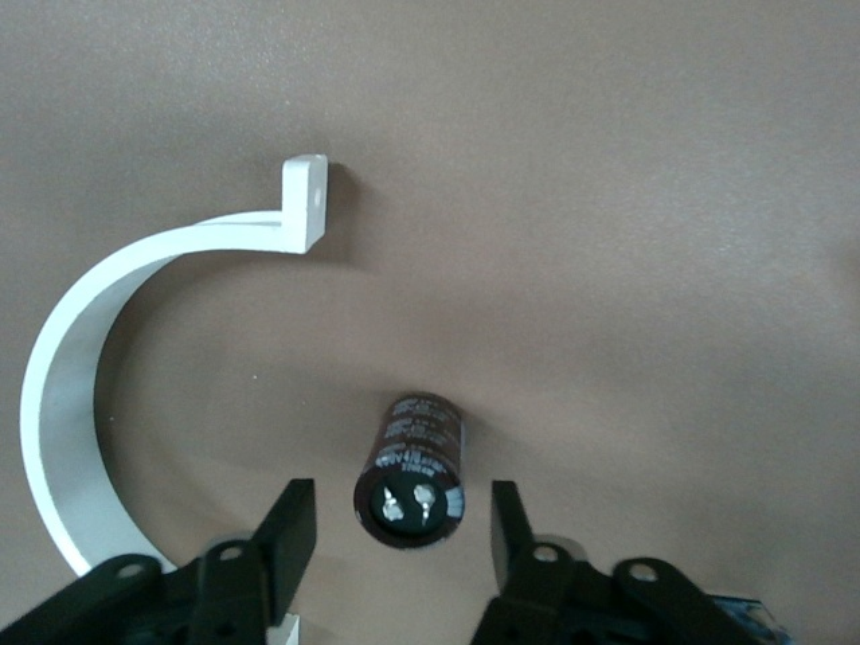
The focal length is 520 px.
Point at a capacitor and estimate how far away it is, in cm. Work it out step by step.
Location: (410, 503)
Edges: (363, 470), (460, 470)
Apparent span = 460 − 363 = 97 px
Physical span ≈ 2.4 cm
Distance from the camera = focal length × physical span ÷ apparent span = 520 × 2.4 ÷ 97 = 12.9 cm
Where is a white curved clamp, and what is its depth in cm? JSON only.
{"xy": [85, 516], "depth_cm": 17.6}
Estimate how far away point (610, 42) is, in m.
0.146
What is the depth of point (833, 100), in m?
0.145
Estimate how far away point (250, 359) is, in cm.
17.5
